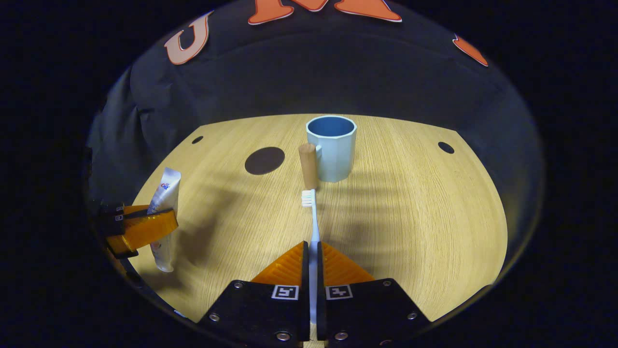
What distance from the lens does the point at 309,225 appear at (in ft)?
0.72

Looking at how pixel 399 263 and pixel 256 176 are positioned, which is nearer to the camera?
pixel 399 263

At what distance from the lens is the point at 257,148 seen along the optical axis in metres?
0.37

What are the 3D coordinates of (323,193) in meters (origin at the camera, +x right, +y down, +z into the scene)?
(0.022, 0.029, 0.259)

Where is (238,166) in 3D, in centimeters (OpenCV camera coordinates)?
(-16.7, -3.2, 33.2)

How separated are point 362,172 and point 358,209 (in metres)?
0.09

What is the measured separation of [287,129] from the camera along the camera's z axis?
0.41 meters

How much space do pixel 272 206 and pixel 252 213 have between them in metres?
0.04

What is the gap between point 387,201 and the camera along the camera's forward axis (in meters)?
0.23

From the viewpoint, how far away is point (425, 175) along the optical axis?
257 millimetres

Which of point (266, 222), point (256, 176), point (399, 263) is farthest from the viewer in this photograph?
point (256, 176)

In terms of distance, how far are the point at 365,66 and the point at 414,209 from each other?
37.7 centimetres

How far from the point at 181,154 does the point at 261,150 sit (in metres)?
0.36

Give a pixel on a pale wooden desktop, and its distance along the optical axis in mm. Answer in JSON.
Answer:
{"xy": [410, 231], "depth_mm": 188}

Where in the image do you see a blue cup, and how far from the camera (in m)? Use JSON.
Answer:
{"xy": [333, 150], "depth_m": 0.213}

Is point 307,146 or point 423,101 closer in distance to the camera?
point 307,146

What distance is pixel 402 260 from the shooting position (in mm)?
160

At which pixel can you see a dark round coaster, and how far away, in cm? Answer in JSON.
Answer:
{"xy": [264, 161], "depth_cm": 33.1}

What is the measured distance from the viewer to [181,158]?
39.6 cm

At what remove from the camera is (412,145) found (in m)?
0.32
